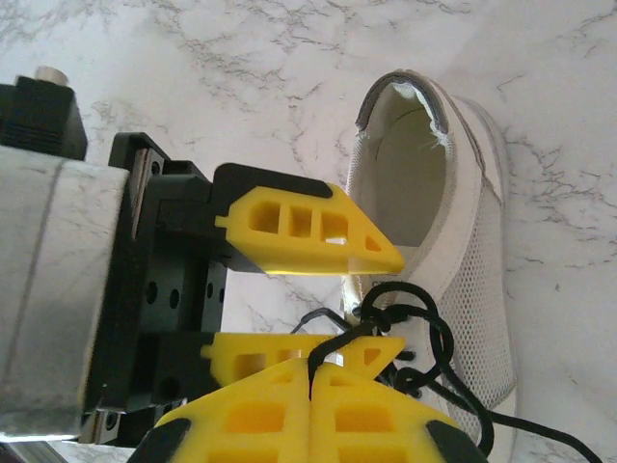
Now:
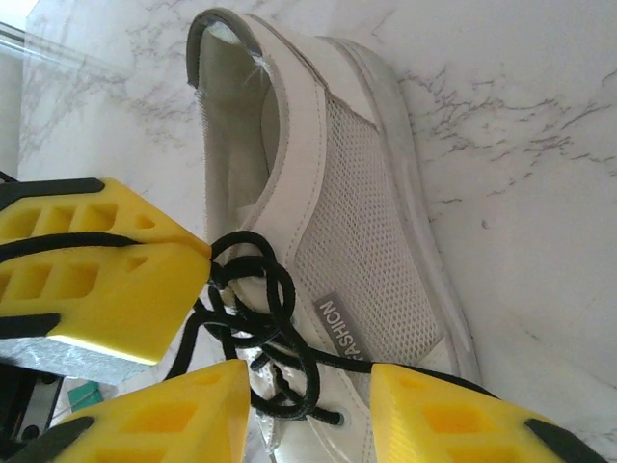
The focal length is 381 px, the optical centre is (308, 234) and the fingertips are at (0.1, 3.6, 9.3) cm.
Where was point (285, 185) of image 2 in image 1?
[439, 249]
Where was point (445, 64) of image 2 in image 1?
[562, 145]
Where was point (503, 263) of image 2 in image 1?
[565, 322]
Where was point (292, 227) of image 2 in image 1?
[437, 284]
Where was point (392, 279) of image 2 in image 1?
[491, 336]
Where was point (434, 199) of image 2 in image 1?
[518, 254]
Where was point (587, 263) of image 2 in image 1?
out of view
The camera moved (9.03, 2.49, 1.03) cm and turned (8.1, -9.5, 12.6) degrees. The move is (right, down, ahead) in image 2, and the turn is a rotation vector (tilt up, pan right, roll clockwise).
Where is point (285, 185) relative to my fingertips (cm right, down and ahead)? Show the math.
Match in image 1: (439, 249)
Lens distortion: small
Without the rotation = (439, 249) rotated by (-8.1, 9.5, -12.6) degrees = (522, 267)
Disparity in x = 522 - 285 = 237 px
Pixels from centre = 522 - 308 = 214 px
Depth = (focal length * move right - pixels from centre * move ahead) / disparity = (381 * 9.03 - 214 * 1.03) / 237 = (3440.43 - 220.42) / 237 = 3220.01 / 237 = 13.6 cm
Right of the camera = (x - centre x) * depth / focal length = (285 - 308) * 13.6 / 381 = -0.8 cm
Down from the camera = (y - centre y) * depth / focal length = (185 - 234) * 13.6 / 381 = -1.7 cm
Offset = (right, down, depth) - fingertips = (-0.8, -1.7, 13.6) - (0.1, 3.6, 9.3) = (-0.9, -5.3, 4.3) cm
Is that point where the fingertips would close? no
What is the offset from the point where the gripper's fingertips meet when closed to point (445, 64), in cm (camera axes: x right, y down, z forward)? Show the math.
Match in image 1: (562, 145)
Lens distortion: small
Without the rotation = (562, 145) rotated by (-8.1, 9.5, -12.6) degrees = (630, 127)
Disparity in x = 630 - 445 = 185 px
Pixels from centre = 630 - 308 = 322 px
Depth = (focal length * move right - pixels from centre * move ahead) / disparity = (381 * 9.03 - 322 * 1.03) / 185 = (3440.43 - 331.66) / 185 = 3108.77 / 185 = 16.8 cm
Right of the camera = (x - centre x) * depth / focal length = (445 - 308) * 16.8 / 381 = 6.0 cm
Down from the camera = (y - centre y) * depth / focal length = (64 - 234) * 16.8 / 381 = -7.5 cm
Offset = (right, down, depth) - fingertips = (6.0, -7.5, 16.8) - (0.1, 3.6, 9.3) = (5.9, -11.1, 7.5) cm
Is that point where the fingertips would close? no
